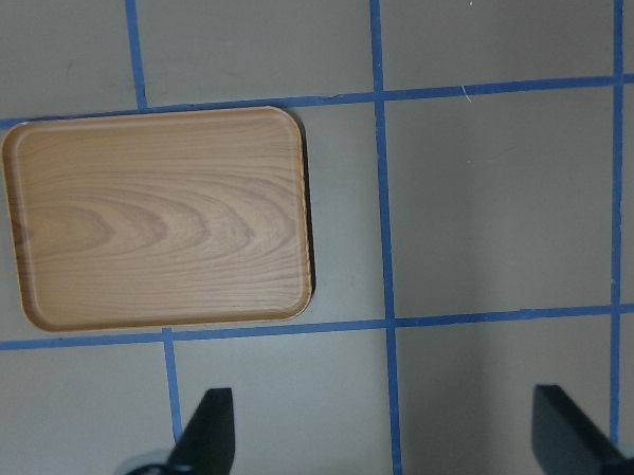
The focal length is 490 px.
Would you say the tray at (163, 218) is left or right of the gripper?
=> Looks like left.
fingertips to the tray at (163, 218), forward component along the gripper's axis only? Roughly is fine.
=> Something like 14 in.
